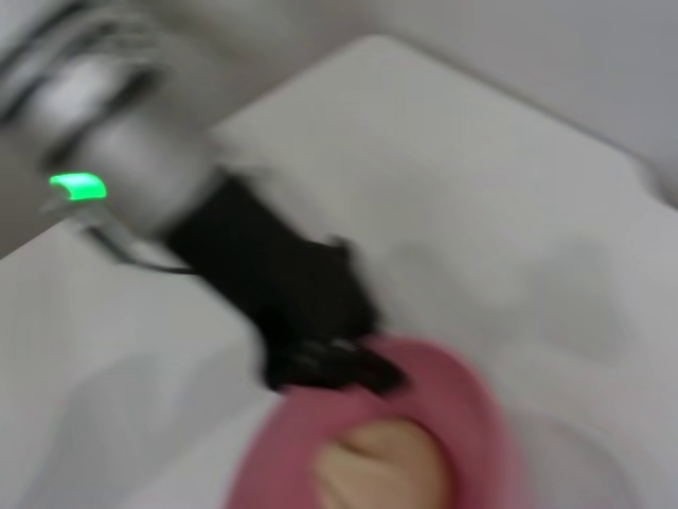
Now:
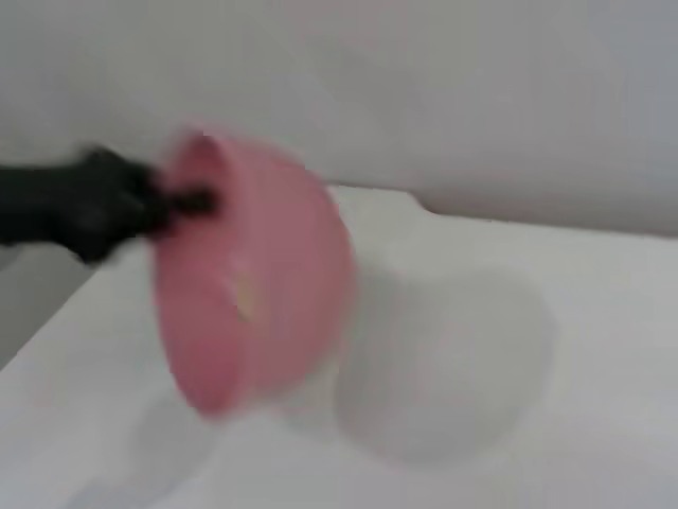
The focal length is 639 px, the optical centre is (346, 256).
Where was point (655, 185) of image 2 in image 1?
out of view
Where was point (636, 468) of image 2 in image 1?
out of view
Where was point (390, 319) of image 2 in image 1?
[564, 309]
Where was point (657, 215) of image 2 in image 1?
out of view
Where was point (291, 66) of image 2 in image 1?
out of view
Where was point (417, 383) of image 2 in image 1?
[585, 401]
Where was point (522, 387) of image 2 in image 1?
out of view
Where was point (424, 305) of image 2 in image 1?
[610, 309]
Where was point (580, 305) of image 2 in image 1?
out of view
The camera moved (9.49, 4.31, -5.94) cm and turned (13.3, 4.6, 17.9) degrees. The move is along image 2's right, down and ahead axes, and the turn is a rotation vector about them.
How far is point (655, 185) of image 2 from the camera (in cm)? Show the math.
In image 1: out of view, so can't triangulate
Depth ≈ 41.8 cm
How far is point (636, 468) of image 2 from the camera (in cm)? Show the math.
In image 1: out of view, so can't triangulate
Depth ≈ 31.6 cm
